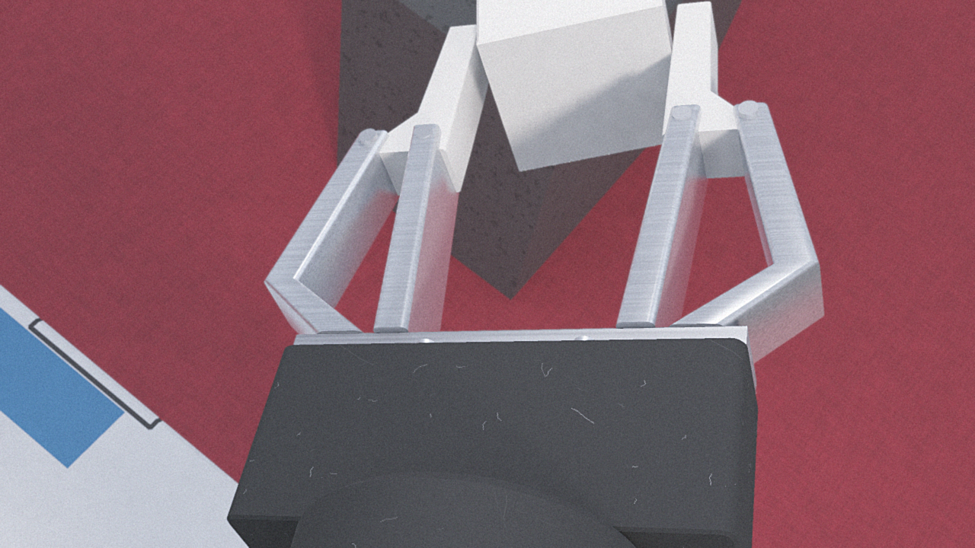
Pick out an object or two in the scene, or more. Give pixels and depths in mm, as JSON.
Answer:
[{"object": "cube", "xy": [576, 75], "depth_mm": 308}]

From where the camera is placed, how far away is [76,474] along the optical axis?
0.580m

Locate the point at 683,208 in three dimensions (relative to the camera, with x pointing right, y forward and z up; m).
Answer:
(0.043, 0.270, 0.014)

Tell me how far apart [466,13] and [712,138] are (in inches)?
37.42

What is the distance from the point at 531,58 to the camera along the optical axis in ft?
0.998

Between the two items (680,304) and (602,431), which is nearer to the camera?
(602,431)

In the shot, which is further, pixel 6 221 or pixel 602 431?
pixel 6 221

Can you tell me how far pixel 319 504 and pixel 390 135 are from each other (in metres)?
0.119

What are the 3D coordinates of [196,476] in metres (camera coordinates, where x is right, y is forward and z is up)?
(-0.138, 0.586, -0.096)

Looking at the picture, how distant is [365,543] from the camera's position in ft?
0.664

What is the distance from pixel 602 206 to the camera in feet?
5.230

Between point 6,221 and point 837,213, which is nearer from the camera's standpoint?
point 6,221

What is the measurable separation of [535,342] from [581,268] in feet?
4.288

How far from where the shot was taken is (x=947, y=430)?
4.956ft

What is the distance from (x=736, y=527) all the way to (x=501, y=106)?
0.141 metres

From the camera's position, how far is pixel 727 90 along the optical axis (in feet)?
5.590

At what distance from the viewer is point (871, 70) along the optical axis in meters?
1.752

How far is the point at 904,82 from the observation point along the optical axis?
1.750m
